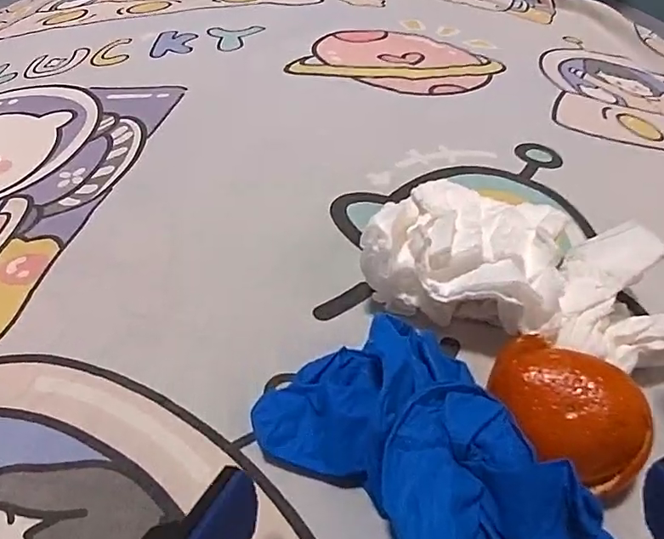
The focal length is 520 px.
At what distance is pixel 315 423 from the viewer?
0.155 m

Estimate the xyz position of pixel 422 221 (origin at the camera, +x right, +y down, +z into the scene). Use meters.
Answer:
(0.037, -0.020, 0.211)

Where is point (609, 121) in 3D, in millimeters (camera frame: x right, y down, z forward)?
(223, -130, 380)

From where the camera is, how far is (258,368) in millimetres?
187

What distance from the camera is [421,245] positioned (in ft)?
0.649

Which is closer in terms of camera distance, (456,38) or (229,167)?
(229,167)

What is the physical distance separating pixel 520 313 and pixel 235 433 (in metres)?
0.112

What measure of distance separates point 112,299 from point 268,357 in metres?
0.073

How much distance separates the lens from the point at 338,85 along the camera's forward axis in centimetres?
36.7

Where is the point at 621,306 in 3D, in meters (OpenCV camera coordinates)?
(0.140, 0.016, 0.227)

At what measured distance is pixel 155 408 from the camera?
0.169m

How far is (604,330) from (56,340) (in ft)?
0.723

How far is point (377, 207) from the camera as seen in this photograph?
27.1 cm

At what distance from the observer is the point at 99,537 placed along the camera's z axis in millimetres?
131

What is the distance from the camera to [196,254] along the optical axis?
231 mm

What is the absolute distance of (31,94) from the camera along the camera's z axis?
1.130ft

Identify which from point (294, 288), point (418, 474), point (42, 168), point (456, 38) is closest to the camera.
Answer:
point (418, 474)

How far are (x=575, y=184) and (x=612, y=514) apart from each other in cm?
22.0

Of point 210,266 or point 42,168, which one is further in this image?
point 42,168

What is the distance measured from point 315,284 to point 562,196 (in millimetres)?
168

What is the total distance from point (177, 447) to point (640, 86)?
573mm

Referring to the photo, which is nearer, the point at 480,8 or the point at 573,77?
the point at 573,77

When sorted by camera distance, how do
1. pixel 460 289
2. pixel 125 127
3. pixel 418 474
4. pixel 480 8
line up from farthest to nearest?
pixel 480 8 > pixel 125 127 > pixel 460 289 > pixel 418 474
